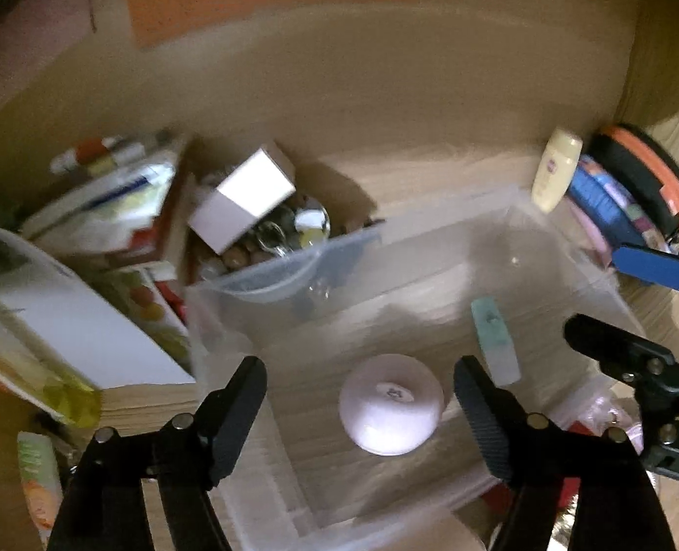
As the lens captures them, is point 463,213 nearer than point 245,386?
No

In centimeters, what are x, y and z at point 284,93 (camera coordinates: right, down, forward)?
(-4.4, -13.7, 19.6)

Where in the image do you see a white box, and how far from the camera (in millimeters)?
[247, 195], 179 millimeters

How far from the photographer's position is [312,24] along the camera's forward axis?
158 millimetres

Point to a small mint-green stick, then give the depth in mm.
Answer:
[496, 340], 192 mm

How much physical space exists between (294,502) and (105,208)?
206mm

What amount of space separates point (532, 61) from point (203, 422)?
0.358 metres

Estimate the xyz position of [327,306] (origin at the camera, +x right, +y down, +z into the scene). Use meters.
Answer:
(-0.009, 0.023, 0.229)

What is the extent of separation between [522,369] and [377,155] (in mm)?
219

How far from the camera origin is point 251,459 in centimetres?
13.8

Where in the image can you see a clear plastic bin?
(272, 308)

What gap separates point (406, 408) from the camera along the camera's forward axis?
0.145 metres

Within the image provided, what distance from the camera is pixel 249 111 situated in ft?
0.655

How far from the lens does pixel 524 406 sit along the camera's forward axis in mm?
174

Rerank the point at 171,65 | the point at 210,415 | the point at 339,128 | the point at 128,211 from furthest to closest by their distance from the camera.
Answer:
the point at 339,128
the point at 171,65
the point at 128,211
the point at 210,415

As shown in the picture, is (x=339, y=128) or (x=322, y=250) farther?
(x=339, y=128)

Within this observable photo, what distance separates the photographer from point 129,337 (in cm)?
15.3

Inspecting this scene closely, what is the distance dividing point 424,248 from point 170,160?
18.4 cm

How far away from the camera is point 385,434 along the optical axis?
0.466 feet

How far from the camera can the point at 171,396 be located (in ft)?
0.666
